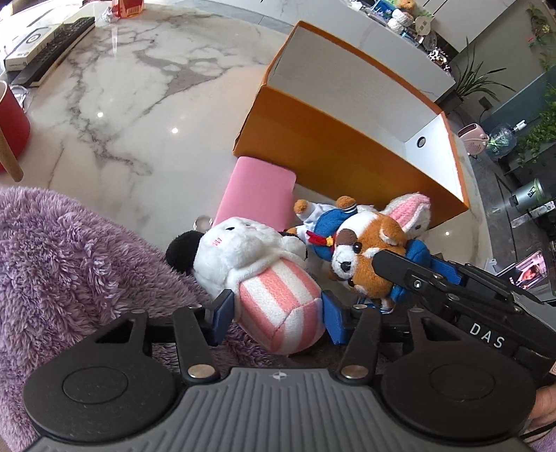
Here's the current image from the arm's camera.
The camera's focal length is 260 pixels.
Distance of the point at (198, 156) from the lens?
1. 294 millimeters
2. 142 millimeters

1

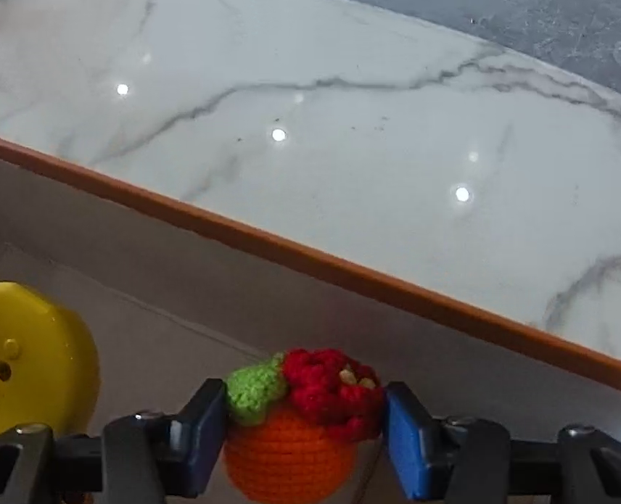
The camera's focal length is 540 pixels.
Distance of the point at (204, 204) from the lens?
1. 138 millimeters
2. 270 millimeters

2

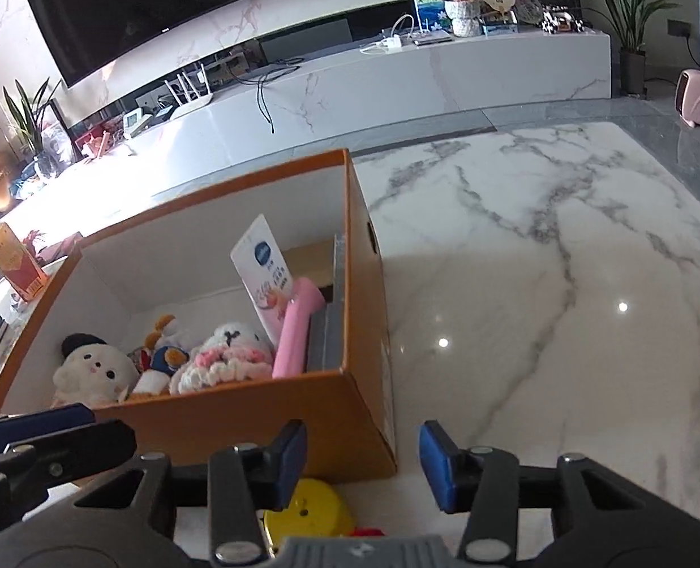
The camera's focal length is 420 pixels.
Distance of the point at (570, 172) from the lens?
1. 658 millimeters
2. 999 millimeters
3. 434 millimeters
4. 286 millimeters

3

